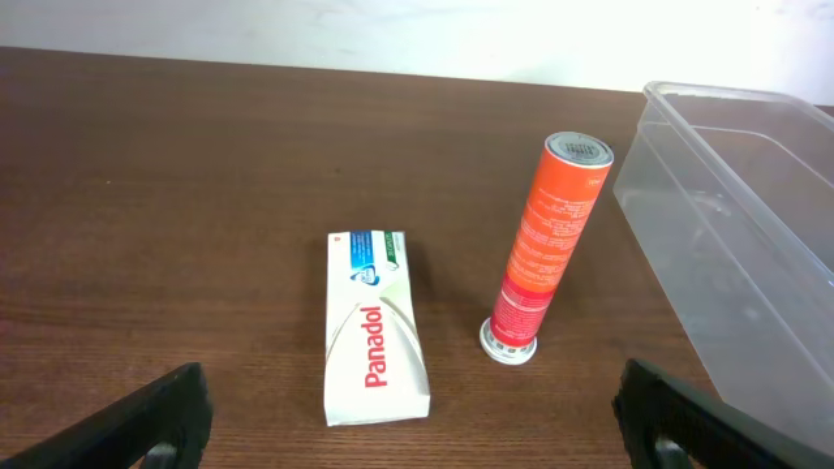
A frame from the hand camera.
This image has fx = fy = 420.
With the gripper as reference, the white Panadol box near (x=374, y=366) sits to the left.
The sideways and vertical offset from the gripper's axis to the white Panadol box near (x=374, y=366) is 2.1 cm left and 7.9 cm down.
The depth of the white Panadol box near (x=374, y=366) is 21.1 cm.
